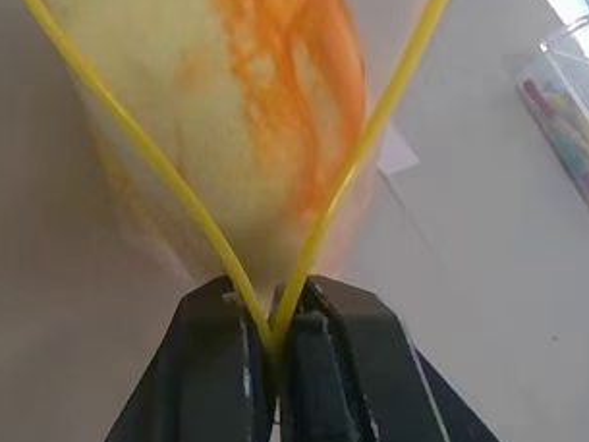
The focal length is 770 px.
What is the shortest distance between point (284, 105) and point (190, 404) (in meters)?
0.038

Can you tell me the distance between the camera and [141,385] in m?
0.072

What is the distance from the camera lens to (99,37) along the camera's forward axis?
96 millimetres

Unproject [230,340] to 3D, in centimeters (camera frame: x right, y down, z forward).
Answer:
(-0.6, 1.2, 7.5)

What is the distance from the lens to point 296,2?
0.306 feet

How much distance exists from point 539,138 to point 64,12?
350mm

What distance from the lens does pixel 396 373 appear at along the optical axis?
7.4 cm

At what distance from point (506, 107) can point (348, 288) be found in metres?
0.331

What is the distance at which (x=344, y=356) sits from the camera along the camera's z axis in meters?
0.076

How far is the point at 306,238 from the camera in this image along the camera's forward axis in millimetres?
87

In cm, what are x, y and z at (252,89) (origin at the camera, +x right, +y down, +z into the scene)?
(-0.5, -1.5, 9.0)

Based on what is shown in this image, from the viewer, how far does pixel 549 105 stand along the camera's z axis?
415 millimetres

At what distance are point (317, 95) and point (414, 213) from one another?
165 mm

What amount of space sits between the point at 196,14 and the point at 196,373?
1.74 inches

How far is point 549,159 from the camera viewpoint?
40.3cm

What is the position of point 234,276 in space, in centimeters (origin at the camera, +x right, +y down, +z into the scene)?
(-0.7, 0.6, 8.4)

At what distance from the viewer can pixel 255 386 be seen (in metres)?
0.071
